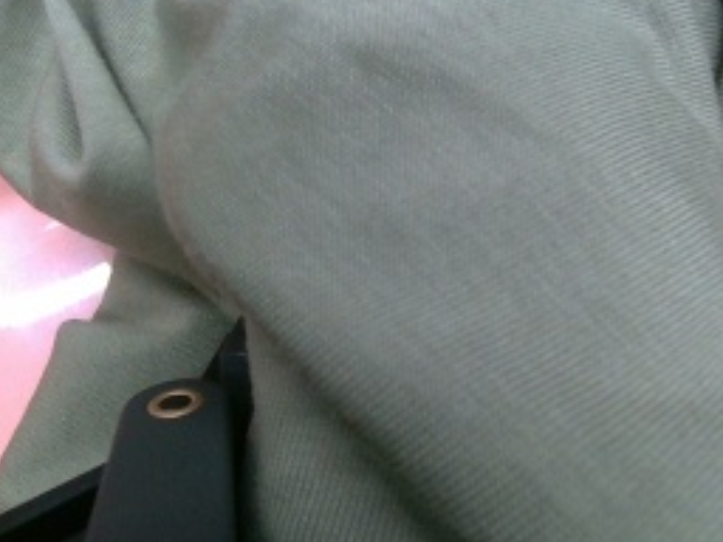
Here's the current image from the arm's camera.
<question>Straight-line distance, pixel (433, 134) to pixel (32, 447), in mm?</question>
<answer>84</answer>
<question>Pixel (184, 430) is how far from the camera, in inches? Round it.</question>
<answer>3</answer>
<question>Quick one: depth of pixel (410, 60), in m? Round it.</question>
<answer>0.06</answer>
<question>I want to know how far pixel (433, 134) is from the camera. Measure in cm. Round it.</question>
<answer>6</answer>
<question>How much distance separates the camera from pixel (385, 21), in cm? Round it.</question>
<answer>6</answer>
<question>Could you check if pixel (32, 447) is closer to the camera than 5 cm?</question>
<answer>no</answer>
